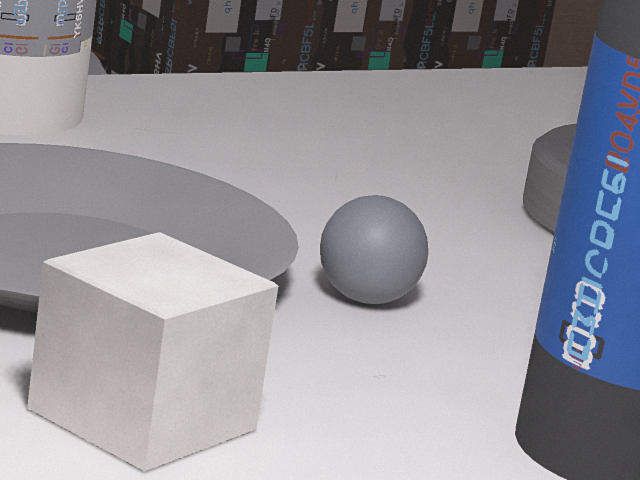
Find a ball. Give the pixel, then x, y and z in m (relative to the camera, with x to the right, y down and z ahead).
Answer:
[374,249], at (0.022, 0.004, 0.775)

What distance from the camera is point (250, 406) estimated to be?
66.1cm

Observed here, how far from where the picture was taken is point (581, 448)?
2.179 ft

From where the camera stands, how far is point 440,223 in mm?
915

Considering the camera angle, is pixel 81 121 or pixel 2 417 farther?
pixel 81 121

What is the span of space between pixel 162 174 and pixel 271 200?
70 mm

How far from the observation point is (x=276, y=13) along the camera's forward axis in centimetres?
267.7

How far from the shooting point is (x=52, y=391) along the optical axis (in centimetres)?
64.7

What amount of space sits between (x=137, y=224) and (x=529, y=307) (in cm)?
17.3

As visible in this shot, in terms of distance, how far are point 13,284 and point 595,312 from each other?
0.236 meters

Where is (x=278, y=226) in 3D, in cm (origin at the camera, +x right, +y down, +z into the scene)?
(-1.7, -0.6, 81.1)

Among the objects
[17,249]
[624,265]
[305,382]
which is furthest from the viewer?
[17,249]

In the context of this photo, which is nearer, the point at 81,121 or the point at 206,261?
the point at 206,261

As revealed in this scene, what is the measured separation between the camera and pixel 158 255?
65.8 centimetres

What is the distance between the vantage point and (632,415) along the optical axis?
2.146 feet

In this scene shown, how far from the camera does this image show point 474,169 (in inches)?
39.69

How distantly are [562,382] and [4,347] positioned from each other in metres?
0.203

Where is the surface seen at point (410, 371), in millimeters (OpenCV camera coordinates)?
(35, 51, 740)
